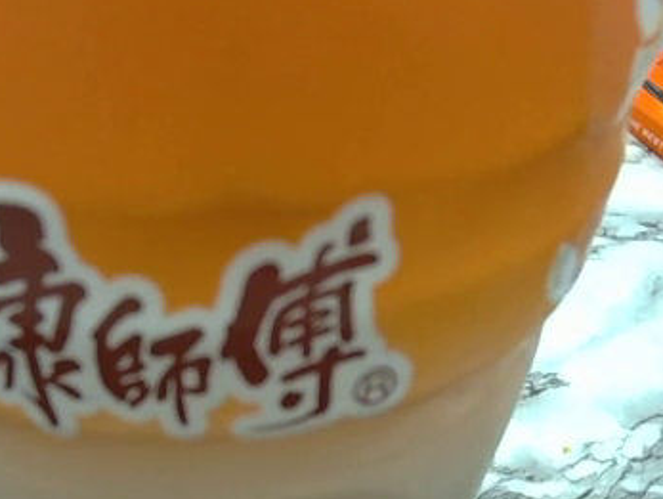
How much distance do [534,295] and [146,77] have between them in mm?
32

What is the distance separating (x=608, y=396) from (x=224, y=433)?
476mm

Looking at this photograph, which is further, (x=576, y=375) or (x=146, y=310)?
(x=576, y=375)

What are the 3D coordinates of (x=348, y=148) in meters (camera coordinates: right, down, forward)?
(0.001, -0.006, 0.045)

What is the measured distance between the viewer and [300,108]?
0.143 ft

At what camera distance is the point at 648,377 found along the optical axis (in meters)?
0.498

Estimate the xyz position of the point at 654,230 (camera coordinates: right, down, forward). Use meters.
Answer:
(0.247, -0.013, 0.594)

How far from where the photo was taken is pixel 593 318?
525 millimetres

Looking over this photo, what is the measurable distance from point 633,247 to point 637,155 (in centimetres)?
11.1

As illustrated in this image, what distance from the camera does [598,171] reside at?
0.180 ft

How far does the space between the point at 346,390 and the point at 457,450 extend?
0.015m

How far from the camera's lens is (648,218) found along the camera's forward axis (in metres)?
0.601

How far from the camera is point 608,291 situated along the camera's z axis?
1.786 feet

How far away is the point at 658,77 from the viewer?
0.694 metres

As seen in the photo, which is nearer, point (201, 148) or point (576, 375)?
point (201, 148)

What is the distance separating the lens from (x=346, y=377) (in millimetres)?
52

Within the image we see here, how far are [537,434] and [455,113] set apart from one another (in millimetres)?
442

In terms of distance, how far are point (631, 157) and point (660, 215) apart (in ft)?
0.213

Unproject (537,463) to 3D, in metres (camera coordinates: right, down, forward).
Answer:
(0.123, 0.128, 0.442)

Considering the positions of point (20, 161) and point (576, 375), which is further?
point (576, 375)

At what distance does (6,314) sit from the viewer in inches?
1.85
